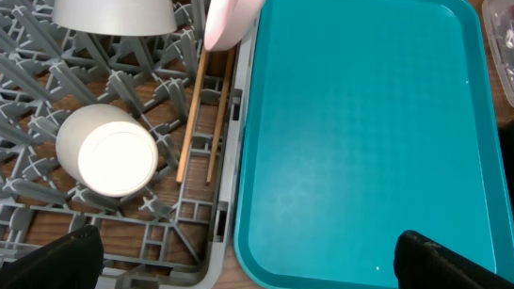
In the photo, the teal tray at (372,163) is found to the right of the gripper.
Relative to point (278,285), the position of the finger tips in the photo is higher.
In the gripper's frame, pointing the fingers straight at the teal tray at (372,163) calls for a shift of 14.1 cm right and 11.3 cm down.
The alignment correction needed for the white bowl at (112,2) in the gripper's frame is 11.7 cm left and 6.0 cm up.
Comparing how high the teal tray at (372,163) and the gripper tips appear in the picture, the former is higher.
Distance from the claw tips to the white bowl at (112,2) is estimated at 24.9 cm.
